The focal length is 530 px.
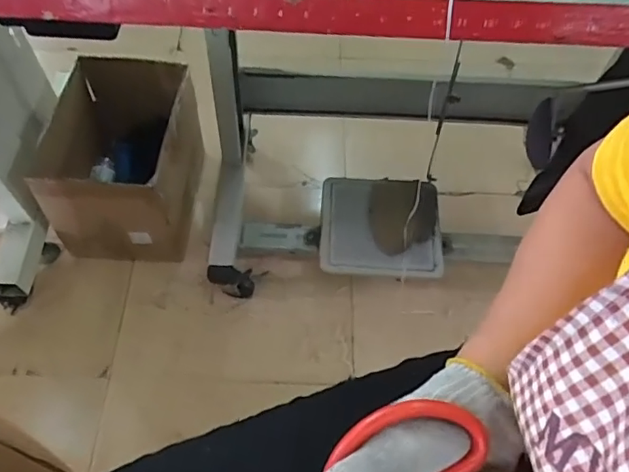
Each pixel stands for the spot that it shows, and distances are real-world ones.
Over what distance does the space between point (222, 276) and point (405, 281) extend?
401mm

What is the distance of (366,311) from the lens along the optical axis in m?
1.14

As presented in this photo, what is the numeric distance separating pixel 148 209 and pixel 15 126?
0.32 metres

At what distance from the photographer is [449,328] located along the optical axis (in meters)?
1.16

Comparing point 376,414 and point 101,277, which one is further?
point 101,277

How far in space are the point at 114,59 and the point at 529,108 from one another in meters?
0.90

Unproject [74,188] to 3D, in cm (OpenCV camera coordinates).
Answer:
(-45.1, -9.0, 98.2)

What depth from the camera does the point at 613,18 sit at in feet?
1.73

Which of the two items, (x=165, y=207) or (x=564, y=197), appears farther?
(x=165, y=207)

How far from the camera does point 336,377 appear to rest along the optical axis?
3.601 feet

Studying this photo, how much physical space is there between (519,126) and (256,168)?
0.64 meters

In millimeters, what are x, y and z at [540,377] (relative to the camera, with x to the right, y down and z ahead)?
(106, 67, 256)

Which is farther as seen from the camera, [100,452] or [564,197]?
[100,452]

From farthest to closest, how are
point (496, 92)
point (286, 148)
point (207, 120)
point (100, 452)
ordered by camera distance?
point (286, 148)
point (207, 120)
point (496, 92)
point (100, 452)

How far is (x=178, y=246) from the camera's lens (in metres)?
1.15

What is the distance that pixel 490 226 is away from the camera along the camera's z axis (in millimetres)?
1398

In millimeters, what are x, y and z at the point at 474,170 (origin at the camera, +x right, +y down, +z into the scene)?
(382, -157, 1295)

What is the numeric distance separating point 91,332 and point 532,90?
3.445 ft

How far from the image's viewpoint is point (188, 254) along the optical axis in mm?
1192

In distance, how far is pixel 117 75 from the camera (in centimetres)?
117.4

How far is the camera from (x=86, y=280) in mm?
1145

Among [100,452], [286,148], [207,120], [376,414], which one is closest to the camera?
[376,414]

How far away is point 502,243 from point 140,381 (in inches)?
32.34
